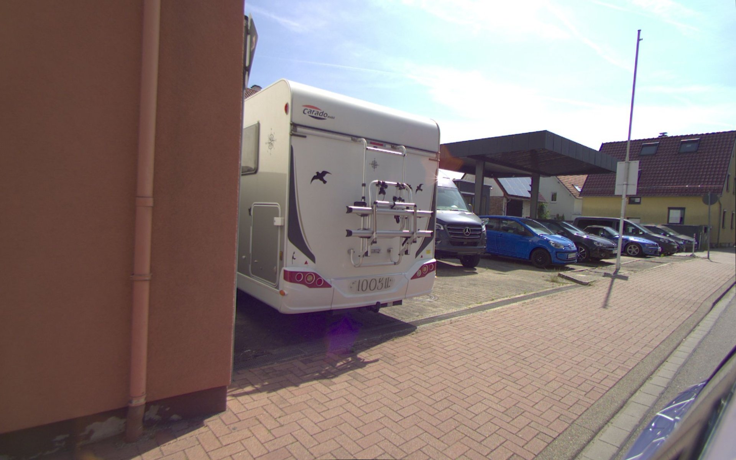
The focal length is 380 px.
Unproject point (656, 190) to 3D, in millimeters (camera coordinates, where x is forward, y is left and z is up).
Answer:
(30212, -23290, 2705)

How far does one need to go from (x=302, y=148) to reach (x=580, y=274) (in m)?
8.72

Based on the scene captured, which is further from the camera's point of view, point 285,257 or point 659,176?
point 659,176

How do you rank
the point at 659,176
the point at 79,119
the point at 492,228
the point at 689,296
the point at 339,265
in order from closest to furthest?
the point at 79,119 → the point at 339,265 → the point at 689,296 → the point at 492,228 → the point at 659,176

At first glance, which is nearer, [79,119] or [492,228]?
[79,119]

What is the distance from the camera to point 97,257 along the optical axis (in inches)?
82.6

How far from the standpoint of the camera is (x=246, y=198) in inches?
141

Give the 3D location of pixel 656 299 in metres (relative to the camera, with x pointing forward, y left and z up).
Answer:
(7.32, -5.65, -1.37)

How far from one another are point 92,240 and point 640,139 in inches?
1709

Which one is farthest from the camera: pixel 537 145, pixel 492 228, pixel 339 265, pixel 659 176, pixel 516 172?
pixel 659 176

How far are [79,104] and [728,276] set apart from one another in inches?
624

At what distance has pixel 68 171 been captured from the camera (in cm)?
202

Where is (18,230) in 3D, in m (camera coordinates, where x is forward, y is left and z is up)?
(1.91, 1.73, -0.02)

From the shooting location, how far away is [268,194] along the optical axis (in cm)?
372

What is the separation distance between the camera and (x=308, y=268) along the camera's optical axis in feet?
13.1

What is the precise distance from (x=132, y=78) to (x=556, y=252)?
447 inches

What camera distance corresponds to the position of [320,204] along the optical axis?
3735mm

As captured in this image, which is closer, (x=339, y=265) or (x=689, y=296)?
(x=339, y=265)

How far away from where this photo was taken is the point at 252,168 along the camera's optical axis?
3638 millimetres

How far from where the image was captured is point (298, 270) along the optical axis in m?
3.93

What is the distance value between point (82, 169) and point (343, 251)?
2.65 metres

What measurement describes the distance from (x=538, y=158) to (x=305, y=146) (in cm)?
1607

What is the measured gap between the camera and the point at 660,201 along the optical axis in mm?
30627
